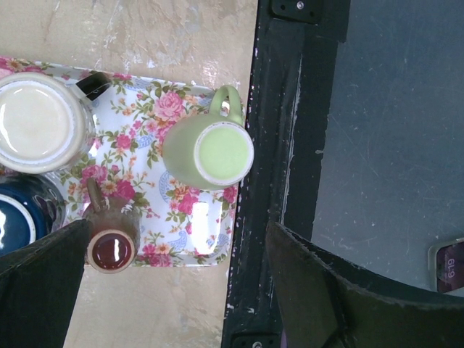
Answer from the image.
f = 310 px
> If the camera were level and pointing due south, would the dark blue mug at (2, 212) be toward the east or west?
East
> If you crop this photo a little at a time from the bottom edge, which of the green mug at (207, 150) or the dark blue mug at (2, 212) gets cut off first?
The dark blue mug
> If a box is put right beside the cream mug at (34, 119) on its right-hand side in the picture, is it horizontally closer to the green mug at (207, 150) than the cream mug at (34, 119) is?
Yes
